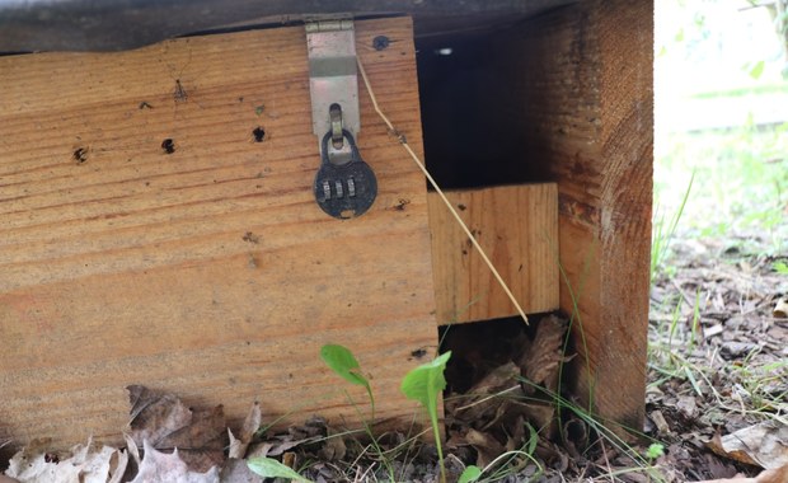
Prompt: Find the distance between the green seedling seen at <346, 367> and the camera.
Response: 62.0 centimetres

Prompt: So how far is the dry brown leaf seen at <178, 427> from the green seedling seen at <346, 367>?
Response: 12.4 centimetres

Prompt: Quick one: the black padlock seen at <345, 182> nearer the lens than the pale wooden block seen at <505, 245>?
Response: yep

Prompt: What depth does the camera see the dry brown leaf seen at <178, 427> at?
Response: 64.2 centimetres

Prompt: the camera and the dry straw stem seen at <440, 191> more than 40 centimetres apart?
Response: yep

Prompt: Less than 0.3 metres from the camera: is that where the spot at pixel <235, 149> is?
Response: nope

